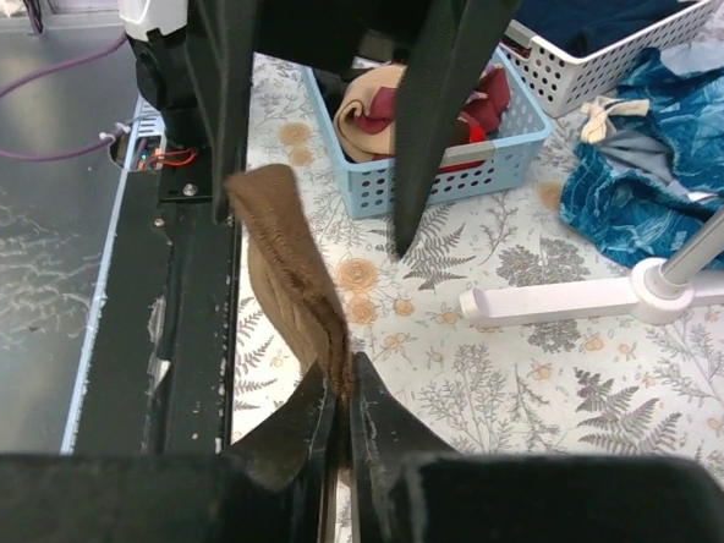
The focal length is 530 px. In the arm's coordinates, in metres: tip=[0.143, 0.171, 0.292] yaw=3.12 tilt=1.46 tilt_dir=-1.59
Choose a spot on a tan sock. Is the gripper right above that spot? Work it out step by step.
Tan sock: at (283, 263)
Going straight down, the gripper lands at: (344, 364)
Error right in the picture ≈ -0.014 m
Error up in the picture ≈ 0.010 m
Picture right, in the arm's axes = (cos(yaw), sin(yaw)) = (cos(3.12), sin(3.12)) = (-1.000, 0.022)
Picture up, in the arm's axes = (-sin(yaw), cos(yaw)) = (-0.022, -1.000)
Move = error right * picture right + error up * picture up = -0.014 * (-1.000, 0.022) + 0.010 * (-0.022, -1.000) = (0.014, -0.010) m
Target = tip + move = (0.143, 0.171) + (0.014, -0.010) = (0.157, 0.161) m
Length of the move = sqrt(0.014^2 + (-0.010)^2) = 0.017 m
Lined up (within 0.02 m)? 0.017 < 0.02, so yes
